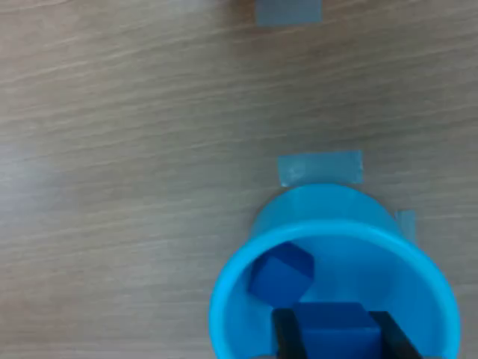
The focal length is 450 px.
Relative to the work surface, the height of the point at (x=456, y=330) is 0.075 meters.
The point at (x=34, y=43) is 0.000 meters above the work surface.
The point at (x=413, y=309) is 0.044 meters above the work surface.
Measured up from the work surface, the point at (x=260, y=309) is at 0.023 meters.
